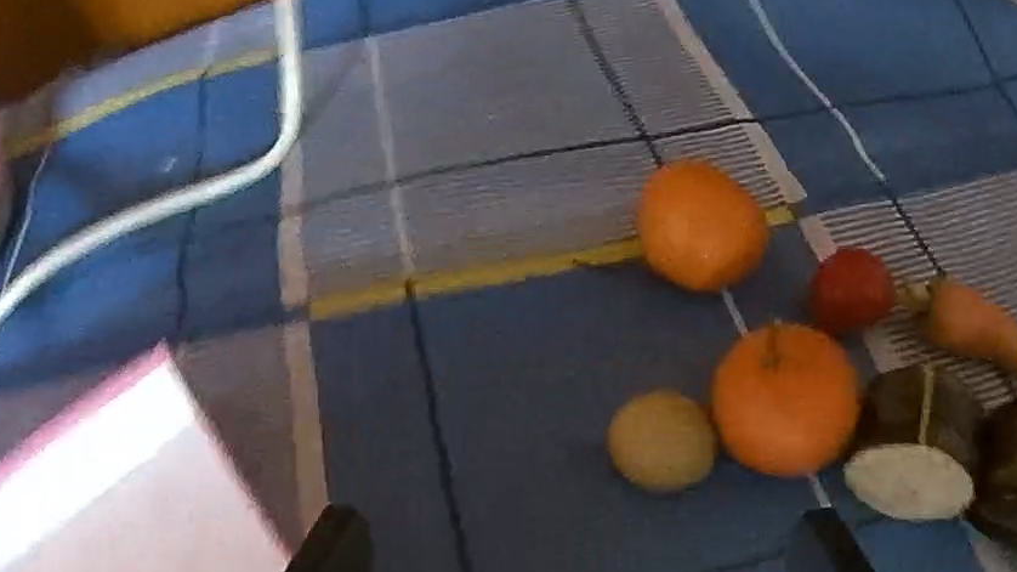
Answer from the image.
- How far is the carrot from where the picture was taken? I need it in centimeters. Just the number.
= 20.6
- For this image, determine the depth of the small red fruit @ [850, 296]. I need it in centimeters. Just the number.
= 21.2
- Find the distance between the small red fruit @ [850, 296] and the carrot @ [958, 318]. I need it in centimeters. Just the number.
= 3.6
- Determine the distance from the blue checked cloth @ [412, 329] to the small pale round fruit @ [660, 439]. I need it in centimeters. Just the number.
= 8.6
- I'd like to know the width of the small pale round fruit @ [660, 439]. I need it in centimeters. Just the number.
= 2.7
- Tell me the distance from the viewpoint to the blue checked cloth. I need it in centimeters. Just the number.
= 22.3
